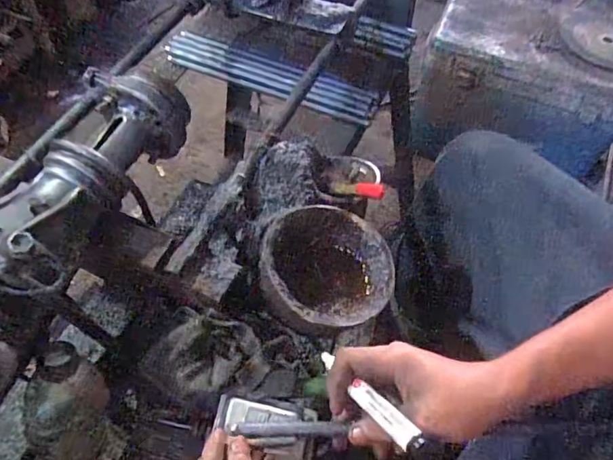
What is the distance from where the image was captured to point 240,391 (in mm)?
414

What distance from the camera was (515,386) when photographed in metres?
0.360

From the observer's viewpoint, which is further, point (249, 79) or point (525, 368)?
point (249, 79)

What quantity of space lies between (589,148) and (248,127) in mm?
801

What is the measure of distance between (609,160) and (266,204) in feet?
3.451

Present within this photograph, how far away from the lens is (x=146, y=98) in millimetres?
437

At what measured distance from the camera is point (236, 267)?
0.442m

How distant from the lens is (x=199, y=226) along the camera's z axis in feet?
1.442

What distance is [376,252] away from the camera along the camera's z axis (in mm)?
483

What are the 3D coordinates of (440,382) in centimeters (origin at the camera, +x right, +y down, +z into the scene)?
(9.9, 11.3, 35.5)

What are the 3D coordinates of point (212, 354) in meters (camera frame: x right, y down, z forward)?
(-0.083, 0.110, 0.423)

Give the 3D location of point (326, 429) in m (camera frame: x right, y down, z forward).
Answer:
(0.016, 0.159, 0.383)

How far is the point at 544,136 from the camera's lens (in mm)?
1126

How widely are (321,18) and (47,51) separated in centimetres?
132.1

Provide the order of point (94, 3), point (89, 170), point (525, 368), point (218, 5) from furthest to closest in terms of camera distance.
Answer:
point (94, 3), point (218, 5), point (89, 170), point (525, 368)

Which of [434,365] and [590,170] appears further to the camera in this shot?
[590,170]

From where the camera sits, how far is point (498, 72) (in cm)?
112.0

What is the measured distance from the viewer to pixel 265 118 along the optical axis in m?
1.036

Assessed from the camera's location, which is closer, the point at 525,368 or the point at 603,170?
the point at 525,368

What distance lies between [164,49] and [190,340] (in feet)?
1.548

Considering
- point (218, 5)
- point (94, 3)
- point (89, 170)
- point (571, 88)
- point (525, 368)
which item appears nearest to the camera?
point (525, 368)

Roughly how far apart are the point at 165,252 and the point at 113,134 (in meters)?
0.121

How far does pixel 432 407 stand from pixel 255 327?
176mm
